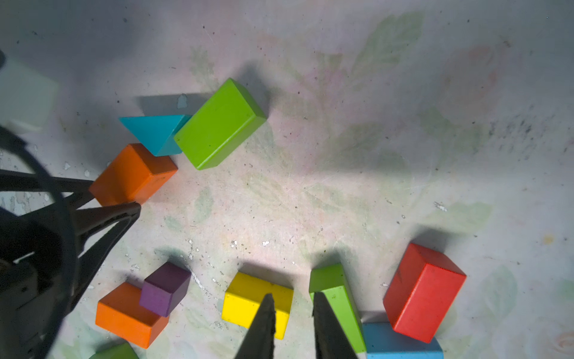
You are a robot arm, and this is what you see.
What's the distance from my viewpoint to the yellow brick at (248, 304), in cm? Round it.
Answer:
17 cm
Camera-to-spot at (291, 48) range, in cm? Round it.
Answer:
15 cm
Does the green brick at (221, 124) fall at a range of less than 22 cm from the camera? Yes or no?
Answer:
yes
